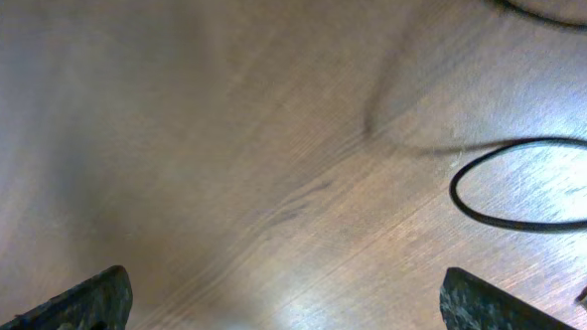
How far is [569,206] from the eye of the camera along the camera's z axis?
27.8 centimetres

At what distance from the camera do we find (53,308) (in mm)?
66

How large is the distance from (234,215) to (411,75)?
0.773 feet

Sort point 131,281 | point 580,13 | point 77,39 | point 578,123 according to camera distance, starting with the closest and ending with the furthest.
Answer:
point 580,13 < point 578,123 < point 77,39 < point 131,281

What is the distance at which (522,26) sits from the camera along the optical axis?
249 millimetres

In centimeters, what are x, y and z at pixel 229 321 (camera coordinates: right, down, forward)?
(-8.4, 20.6, 42.2)

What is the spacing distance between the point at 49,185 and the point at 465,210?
0.520 m

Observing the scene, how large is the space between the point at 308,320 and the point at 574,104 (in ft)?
1.106

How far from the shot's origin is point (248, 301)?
0.403m

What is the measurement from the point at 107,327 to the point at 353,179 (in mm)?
263

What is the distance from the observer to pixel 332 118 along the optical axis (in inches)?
12.17

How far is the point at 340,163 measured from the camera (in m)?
0.320

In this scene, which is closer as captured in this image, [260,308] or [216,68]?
[216,68]

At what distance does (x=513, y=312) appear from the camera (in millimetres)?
67

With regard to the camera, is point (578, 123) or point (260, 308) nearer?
point (578, 123)

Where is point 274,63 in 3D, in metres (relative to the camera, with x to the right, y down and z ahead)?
(-0.018, -0.098, 0.308)

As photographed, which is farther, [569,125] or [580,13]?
[569,125]

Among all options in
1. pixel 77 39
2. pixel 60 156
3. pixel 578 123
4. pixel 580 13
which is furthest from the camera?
pixel 60 156

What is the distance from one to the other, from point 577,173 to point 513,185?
46 mm

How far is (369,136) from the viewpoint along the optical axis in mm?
305

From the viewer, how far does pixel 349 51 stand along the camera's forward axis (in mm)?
288

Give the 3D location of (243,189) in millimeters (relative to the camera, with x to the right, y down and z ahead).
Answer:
(-55, 27, 358)

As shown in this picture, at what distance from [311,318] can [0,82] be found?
49.8 cm
